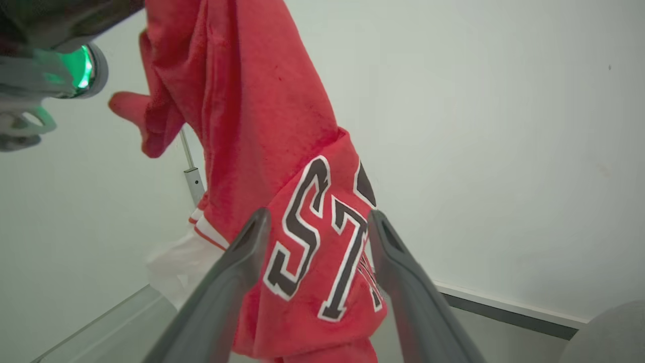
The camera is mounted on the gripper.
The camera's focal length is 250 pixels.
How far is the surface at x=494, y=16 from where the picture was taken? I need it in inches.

15.9in.

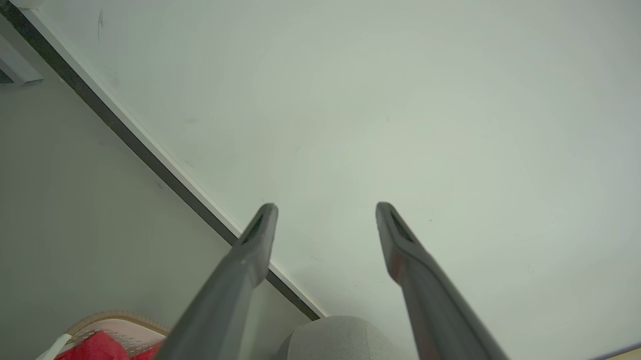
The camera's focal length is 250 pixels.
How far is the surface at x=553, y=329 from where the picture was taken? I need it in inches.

40.0in.

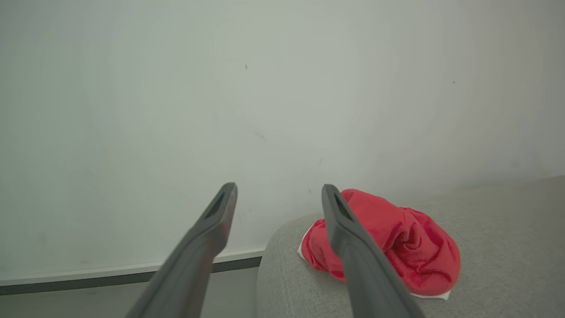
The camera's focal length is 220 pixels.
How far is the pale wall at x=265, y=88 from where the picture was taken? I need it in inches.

19.7in.

